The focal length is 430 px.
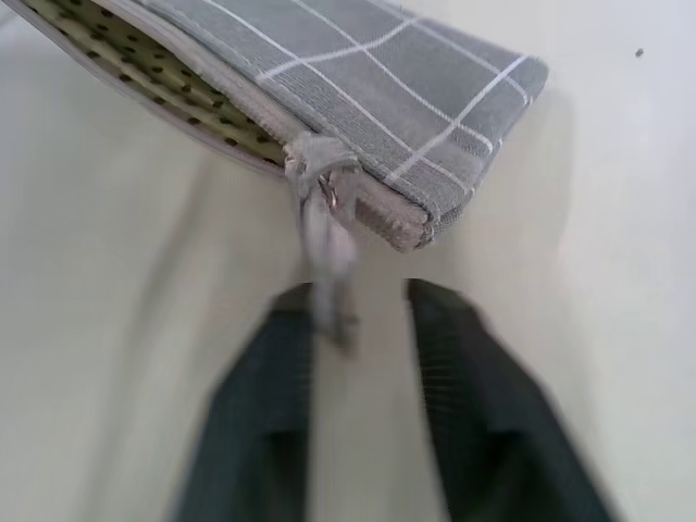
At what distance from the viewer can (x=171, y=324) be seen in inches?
5.79

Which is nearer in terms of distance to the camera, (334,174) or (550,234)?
(334,174)

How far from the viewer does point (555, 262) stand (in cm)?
14.3

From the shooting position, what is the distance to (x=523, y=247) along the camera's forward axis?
148mm

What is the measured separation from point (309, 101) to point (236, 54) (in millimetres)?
23

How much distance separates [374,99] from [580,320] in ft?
0.296

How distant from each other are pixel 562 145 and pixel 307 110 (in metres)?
0.123

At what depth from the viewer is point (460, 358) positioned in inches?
2.80

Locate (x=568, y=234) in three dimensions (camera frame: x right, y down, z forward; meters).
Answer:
(0.080, -0.010, 0.150)

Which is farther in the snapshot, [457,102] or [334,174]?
[457,102]

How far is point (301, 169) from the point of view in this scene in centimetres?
8.8

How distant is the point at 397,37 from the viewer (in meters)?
0.149

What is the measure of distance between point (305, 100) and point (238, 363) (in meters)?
0.066

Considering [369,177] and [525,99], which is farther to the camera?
[525,99]

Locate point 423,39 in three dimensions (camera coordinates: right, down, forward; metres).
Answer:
(0.029, -0.080, 0.152)

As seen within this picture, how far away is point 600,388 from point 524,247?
5.1cm

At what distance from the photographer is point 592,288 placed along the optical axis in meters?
0.136

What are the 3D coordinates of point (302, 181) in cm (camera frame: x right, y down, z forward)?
(-0.8, -1.7, 8.8)

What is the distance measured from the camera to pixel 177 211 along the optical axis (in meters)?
0.174

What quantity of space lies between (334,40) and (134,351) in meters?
0.120

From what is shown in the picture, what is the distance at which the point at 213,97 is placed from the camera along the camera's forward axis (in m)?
0.118
